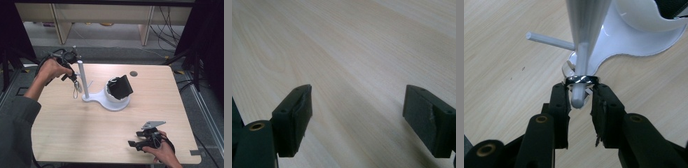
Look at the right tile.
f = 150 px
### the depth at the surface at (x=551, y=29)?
Maybe 30.2 cm.

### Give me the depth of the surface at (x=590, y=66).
The camera is 28.5 cm from the surface at (x=590, y=66).

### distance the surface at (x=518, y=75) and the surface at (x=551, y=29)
Around 11.5 cm, point to point.

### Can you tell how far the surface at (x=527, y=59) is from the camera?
Depth: 30.2 cm.

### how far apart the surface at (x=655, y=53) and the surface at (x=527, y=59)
~24.3 cm

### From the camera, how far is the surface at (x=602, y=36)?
I'd say 28.8 cm.

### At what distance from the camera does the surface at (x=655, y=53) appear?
28.3 cm from the camera.

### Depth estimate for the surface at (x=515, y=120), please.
Roughly 30.0 cm.

